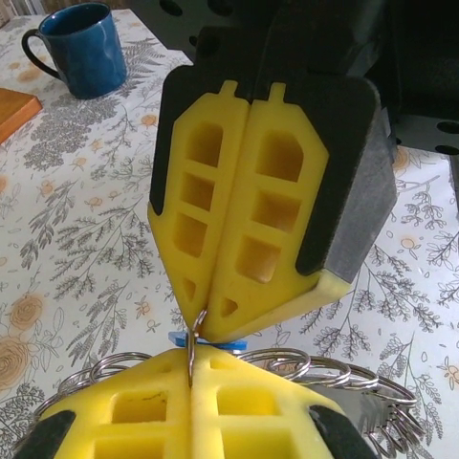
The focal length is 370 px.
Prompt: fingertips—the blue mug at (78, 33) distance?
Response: 421 mm

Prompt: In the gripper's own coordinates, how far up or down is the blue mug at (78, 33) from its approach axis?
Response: 89 mm up

